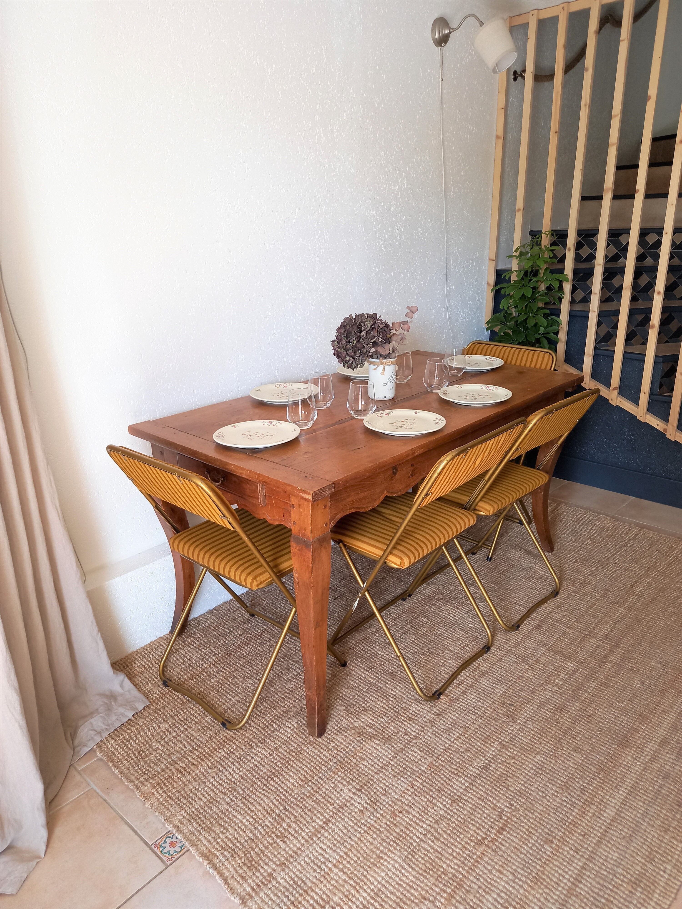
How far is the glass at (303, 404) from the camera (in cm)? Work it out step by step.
Endpoints: (301, 387), (301, 429)
Physical span: about 12.7 cm
Span in pixels = 429 - 387 = 42 px
Focal length: about 660 px
Depth = focal length * physical span / span in pixels = 660 * 12.7 / 42 = 199.6 cm
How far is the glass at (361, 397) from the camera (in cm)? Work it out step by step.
Endpoints: (361, 380), (361, 418)
Physical span: about 12.1 cm
Span in pixels = 418 - 380 = 38 px
Depth = focal length * physical span / span in pixels = 660 * 12.1 / 38 = 210.2 cm
